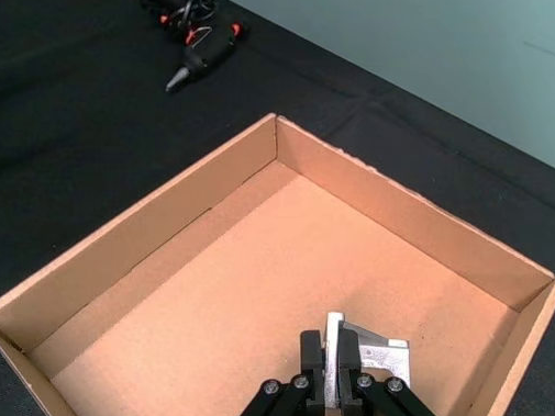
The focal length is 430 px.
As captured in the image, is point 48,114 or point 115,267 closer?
point 115,267

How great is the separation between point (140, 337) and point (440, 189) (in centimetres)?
22.0

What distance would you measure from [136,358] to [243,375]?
0.056 metres

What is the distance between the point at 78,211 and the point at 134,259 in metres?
0.066

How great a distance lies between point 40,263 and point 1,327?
0.211 ft

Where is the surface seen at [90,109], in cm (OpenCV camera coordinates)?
(-15.6, -8.3, 36.4)

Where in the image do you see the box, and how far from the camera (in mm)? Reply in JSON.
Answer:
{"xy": [132, 247], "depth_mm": 253}

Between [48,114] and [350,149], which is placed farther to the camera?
[48,114]

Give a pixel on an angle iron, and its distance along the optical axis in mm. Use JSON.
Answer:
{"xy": [380, 359], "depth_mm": 156}

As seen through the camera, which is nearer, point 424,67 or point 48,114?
point 48,114

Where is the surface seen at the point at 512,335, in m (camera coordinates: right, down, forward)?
(0.125, 0.068, 0.227)

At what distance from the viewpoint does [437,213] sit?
245 mm

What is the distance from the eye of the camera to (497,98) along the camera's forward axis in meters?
0.610

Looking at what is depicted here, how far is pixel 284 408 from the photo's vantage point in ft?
0.411

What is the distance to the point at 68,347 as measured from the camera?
0.232 metres

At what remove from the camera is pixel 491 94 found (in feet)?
2.014

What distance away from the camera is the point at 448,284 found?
25.5 cm

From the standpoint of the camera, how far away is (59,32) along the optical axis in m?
0.442

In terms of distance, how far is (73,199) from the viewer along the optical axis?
0.301m
